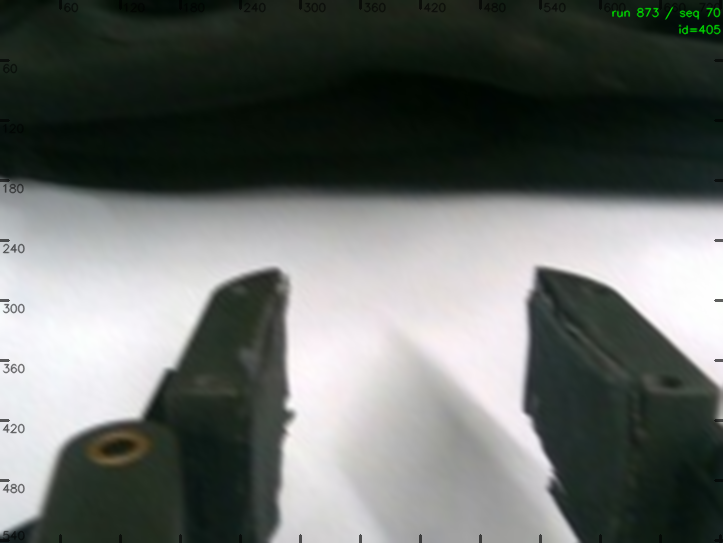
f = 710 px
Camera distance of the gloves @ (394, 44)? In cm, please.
13.7 cm
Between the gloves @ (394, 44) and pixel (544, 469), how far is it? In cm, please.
8.4 cm
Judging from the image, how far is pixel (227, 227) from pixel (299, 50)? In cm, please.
4.2 cm
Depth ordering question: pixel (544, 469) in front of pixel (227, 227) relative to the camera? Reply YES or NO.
YES
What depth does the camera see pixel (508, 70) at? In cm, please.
14.0 cm
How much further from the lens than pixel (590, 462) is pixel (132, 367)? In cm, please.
6.2 cm
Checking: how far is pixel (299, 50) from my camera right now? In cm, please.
13.7 cm
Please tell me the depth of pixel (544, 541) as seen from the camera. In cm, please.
12.1 cm
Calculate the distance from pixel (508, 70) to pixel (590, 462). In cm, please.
8.7 cm
